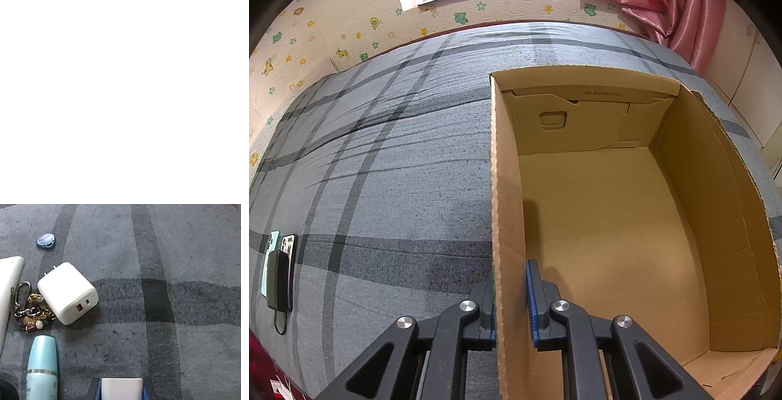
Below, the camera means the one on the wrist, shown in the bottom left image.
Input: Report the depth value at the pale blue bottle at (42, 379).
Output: About 0.117 meters from the camera.
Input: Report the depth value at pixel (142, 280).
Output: About 0.188 meters from the camera.
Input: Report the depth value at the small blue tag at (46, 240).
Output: About 0.222 meters from the camera.
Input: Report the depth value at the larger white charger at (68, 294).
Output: About 0.154 meters from the camera.
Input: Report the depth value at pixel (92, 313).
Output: About 0.167 meters from the camera.
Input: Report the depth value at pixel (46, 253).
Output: About 0.213 meters from the camera.
